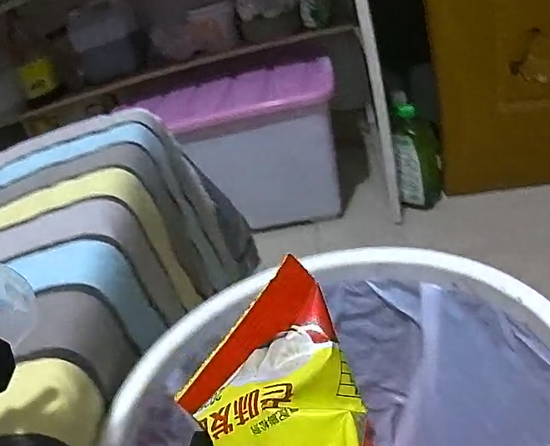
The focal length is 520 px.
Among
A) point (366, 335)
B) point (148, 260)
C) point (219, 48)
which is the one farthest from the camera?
point (219, 48)

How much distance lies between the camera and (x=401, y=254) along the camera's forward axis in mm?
297

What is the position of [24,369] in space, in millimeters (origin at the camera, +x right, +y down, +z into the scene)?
(-123, 68, 223)

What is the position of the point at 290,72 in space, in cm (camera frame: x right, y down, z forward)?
(3.6, -34.5, 113.3)

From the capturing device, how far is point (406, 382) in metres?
0.323

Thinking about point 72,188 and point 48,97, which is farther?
point 48,97

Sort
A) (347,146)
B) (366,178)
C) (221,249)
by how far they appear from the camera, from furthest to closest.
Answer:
1. (347,146)
2. (366,178)
3. (221,249)

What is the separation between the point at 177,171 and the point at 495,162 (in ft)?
2.739

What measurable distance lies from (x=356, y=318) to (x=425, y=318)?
0.045m

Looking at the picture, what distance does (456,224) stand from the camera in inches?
42.32

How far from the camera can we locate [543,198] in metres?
1.085

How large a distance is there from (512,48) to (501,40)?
3.1 centimetres

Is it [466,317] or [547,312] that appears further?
[466,317]

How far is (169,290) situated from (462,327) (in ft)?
0.717

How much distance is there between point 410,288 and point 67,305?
0.195 metres

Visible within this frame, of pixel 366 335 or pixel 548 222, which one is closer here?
pixel 366 335

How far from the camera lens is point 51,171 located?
43.8 cm

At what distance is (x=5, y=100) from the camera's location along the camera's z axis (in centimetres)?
126.0

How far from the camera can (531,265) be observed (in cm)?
92.1

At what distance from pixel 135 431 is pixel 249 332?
0.525 ft

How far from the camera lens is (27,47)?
120.3 centimetres

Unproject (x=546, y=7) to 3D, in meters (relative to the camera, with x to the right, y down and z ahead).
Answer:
(0.552, -0.475, 0.898)

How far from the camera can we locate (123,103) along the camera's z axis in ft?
4.225
